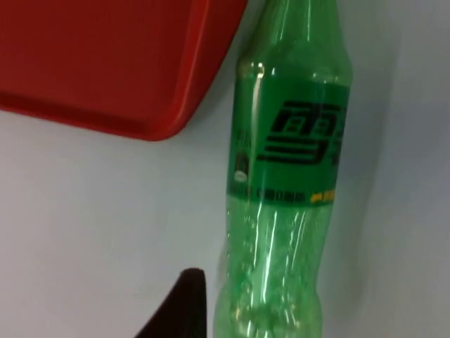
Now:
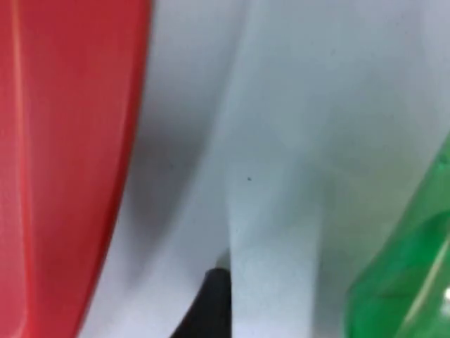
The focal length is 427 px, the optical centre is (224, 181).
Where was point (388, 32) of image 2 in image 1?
out of view
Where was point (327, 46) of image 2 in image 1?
out of view
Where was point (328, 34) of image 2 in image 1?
out of view
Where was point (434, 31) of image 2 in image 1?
out of view
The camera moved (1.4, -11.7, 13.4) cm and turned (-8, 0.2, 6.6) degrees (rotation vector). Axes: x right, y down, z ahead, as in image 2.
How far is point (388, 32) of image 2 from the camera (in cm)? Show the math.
In image 1: out of view, so can't triangulate
Depth by eye ≈ 9.7 cm
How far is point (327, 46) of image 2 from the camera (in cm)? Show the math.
In image 1: out of view, so can't triangulate
Depth by eye ≈ 9.8 cm
